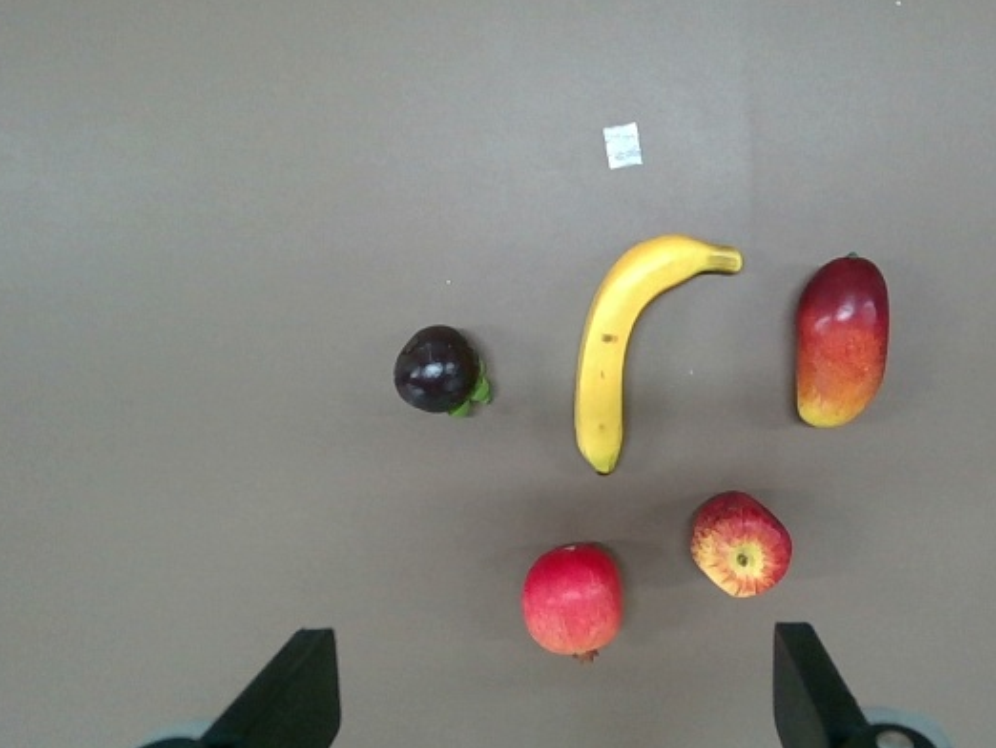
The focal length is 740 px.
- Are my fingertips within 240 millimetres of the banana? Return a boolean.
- false
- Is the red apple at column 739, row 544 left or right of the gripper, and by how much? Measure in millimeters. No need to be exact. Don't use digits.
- right one hundred two millimetres
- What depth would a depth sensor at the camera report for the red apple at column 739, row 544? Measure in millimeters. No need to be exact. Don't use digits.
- five hundred seventeen millimetres
